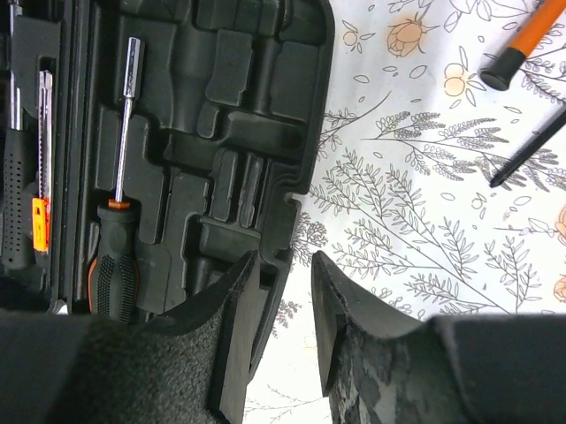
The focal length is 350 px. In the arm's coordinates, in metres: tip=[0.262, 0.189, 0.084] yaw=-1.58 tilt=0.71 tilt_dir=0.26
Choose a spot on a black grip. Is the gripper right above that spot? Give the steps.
Black grip: pixel (20, 162)
Going straight down, the gripper lands at: (313, 222)
Offset right in the image ~ -0.198 m
Offset up in the image ~ 0.038 m
Image right, in the arm's axes = (cos(yaw), sin(yaw)) = (cos(-1.58), sin(-1.58)) = (-0.009, -1.000)
Image up, in the arm's axes = (-sin(yaw), cos(yaw)) = (1.000, -0.009)
Move = offset right * image right + offset up * image up = -0.198 * (-0.009, -1.000) + 0.038 * (1.000, -0.009) = (0.040, 0.198) m
Target = tip + move = (0.262, 0.189) + (0.040, 0.198) = (0.302, 0.387) m
Length of the move = sqrt(0.040**2 + 0.198**2) = 0.202 m
Lined up (within 0.02 m)? 0.202 >= 0.02, so no
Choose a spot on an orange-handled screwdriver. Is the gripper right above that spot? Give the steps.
Orange-handled screwdriver: pixel (498, 77)
Going straight down, the gripper lands at: (313, 222)
Offset right in the image ~ 0.097 m
Offset up in the image ~ 0.083 m
Image right, in the arm's axes = (cos(yaw), sin(yaw)) = (cos(-1.58), sin(-1.58)) = (-0.009, -1.000)
Image up, in the arm's axes = (-sin(yaw), cos(yaw)) = (1.000, -0.009)
Move = offset right * image right + offset up * image up = 0.097 * (-0.009, -1.000) + 0.083 * (1.000, -0.009) = (0.082, -0.098) m
Target = tip + move = (0.262, 0.189) + (0.082, -0.098) = (0.344, 0.091) m
Length of the move = sqrt(0.082**2 + (-0.098)**2) = 0.128 m
Lined up (within 0.02 m)? 0.128 >= 0.02, so no
